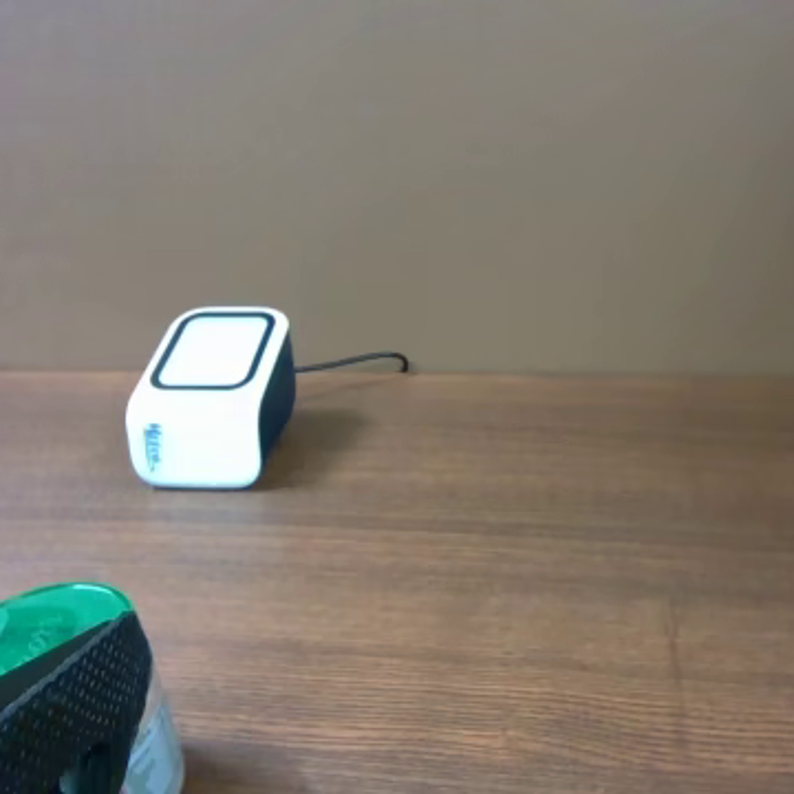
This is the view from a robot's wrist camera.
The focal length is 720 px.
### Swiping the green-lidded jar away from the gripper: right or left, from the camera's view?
left

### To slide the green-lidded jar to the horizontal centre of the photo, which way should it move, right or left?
right

